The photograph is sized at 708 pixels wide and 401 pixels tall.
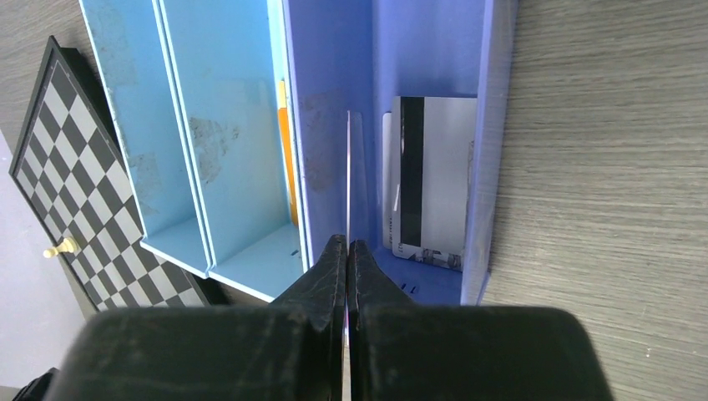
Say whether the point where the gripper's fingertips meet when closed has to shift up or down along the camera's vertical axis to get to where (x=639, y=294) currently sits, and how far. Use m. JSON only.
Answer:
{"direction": "down", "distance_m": 0.028}

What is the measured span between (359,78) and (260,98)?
0.074m

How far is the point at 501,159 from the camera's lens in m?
0.182

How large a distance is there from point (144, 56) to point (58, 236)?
0.420 m

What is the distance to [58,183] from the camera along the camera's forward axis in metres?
0.439

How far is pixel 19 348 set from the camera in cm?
63.1

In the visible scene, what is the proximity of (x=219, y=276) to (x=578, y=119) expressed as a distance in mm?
204

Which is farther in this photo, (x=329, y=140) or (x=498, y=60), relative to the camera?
(x=329, y=140)

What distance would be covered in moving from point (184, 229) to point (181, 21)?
0.479 ft

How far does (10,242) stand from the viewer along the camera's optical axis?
1.981ft

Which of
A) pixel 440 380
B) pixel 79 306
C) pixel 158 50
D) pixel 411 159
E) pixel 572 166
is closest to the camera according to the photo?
pixel 440 380

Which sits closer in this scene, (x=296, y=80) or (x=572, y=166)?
(x=296, y=80)

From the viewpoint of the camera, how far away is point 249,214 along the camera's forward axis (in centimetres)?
23.4

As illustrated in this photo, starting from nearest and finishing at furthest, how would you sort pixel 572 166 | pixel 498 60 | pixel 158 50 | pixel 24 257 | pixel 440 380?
1. pixel 440 380
2. pixel 498 60
3. pixel 572 166
4. pixel 158 50
5. pixel 24 257

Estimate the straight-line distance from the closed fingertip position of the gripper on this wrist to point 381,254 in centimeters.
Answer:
8.2

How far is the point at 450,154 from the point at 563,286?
0.092m

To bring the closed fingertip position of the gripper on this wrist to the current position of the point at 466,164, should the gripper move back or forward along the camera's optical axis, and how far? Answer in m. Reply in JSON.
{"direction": "forward", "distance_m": 0.033}

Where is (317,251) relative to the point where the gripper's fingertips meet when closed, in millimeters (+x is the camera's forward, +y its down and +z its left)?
(27, 8, 16)

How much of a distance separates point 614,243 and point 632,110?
2.42 inches

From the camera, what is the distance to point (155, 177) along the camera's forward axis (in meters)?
0.251

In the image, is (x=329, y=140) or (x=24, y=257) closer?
(x=329, y=140)

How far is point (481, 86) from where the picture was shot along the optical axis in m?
0.109

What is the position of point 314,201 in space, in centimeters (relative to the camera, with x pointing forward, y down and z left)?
(16.5, 0.0, 1.9)

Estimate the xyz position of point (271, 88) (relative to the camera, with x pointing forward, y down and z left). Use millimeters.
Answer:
(231, -73, 54)

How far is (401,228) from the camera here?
21.4cm

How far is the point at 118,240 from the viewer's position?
0.403 meters

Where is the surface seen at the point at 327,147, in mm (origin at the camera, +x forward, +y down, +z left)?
(167, -25, 13)
